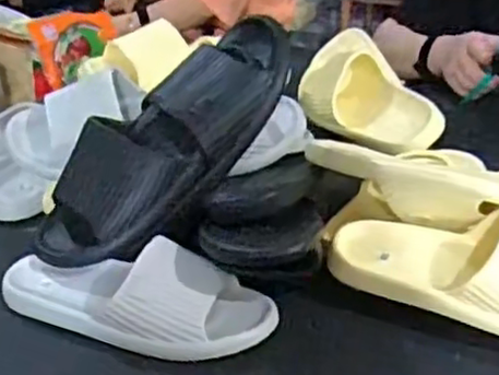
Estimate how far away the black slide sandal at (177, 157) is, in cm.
74.7
